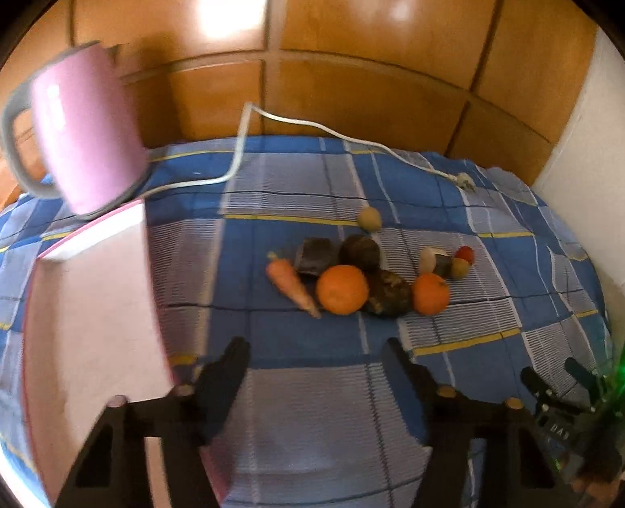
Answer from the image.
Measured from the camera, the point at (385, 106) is 38.5 cm away.
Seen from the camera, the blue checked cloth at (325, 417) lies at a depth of 14.9 cm.
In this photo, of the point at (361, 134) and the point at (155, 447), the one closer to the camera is the point at (155, 447).
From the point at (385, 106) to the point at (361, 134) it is 7.4 cm.
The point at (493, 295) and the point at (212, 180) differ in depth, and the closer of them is the point at (493, 295).
